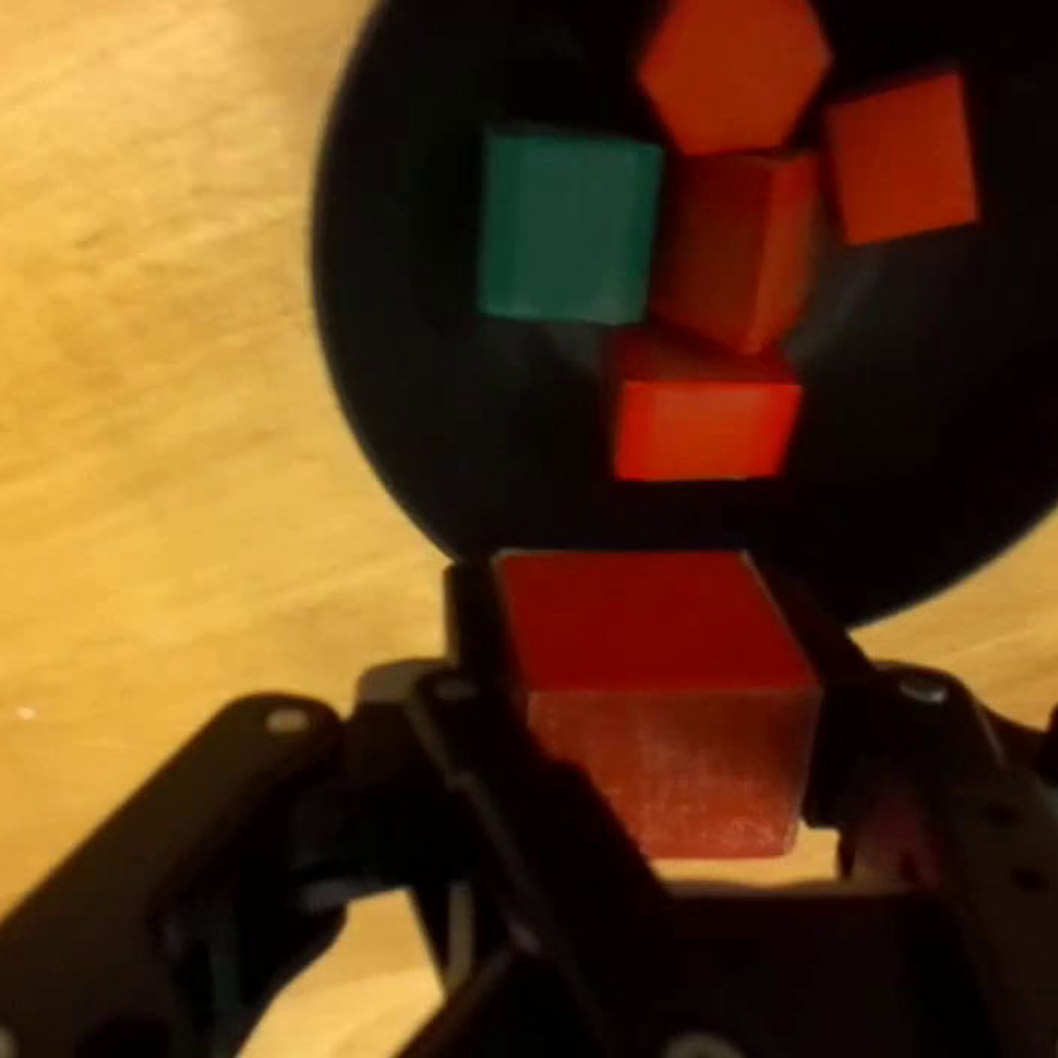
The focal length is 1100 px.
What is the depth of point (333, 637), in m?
0.34
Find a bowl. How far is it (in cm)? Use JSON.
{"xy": [978, 340], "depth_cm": 25.8}
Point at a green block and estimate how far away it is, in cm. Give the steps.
Position in the image: (571, 193)
Endpoints: (563, 320), (575, 132)
Size in the image = √((575 − 563)² + (320 − 132)²) = 188 px
Physical size ≈ 4.0 cm
Depth = focal length × physical size / size in the image = 1100 × 4.0 / 188 = 23.4 cm
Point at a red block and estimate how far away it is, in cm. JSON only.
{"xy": [664, 674], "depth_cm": 13.4}
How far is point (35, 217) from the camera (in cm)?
28.1
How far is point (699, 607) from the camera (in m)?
0.15
